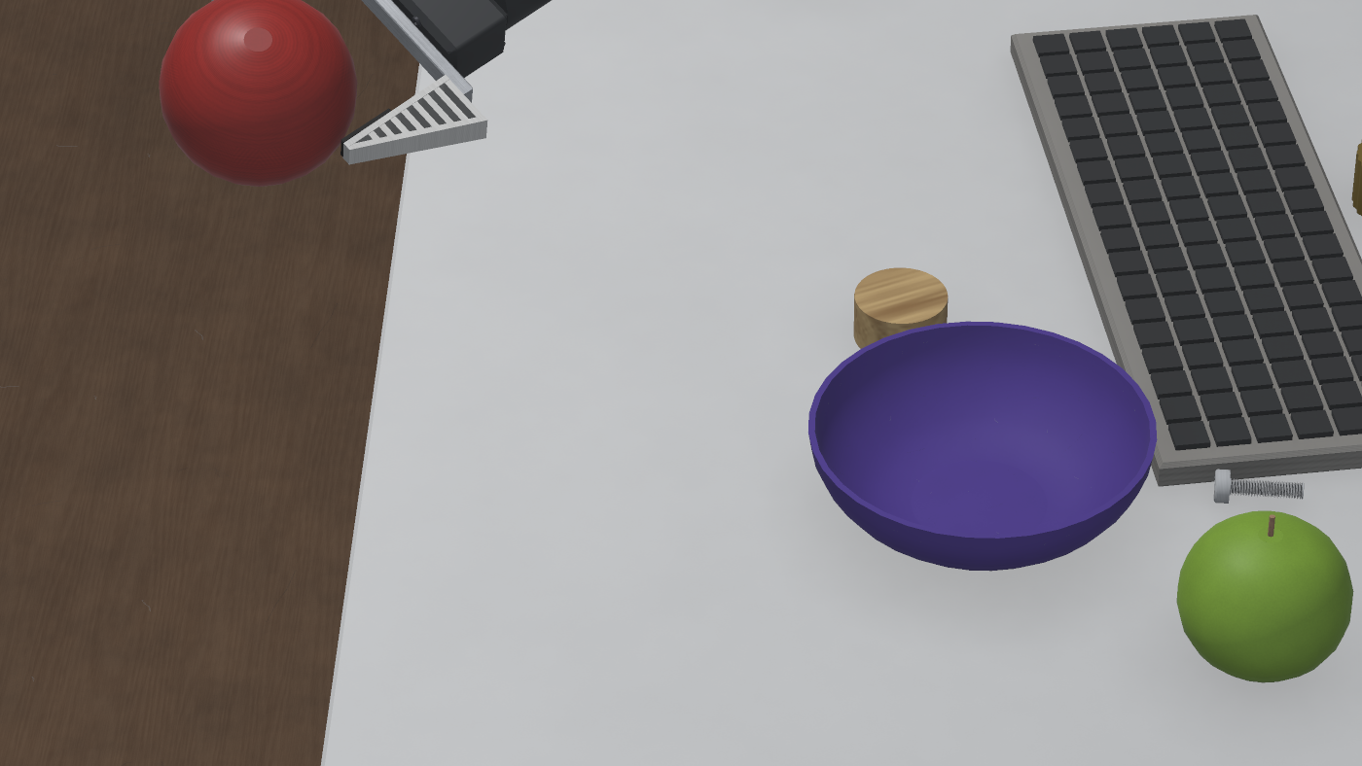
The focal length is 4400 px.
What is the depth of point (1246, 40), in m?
2.253
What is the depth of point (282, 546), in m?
3.017
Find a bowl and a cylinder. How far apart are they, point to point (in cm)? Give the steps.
Bowl: at (982, 443), depth ≈ 201.5 cm
Cylinder: at (897, 303), depth ≈ 206.9 cm
Difference across the image ≈ 7.4 cm
Depth difference = 206.9 - 201.5 = 5.4 cm
Distance = √(difference across the image² + depth difference²) = √(7.4² + 5.4²) = 9.2 cm
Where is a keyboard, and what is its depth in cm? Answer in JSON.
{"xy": [1206, 241], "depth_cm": 211.7}
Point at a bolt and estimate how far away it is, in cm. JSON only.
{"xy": [1252, 487], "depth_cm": 198.1}
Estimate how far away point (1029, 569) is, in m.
1.953
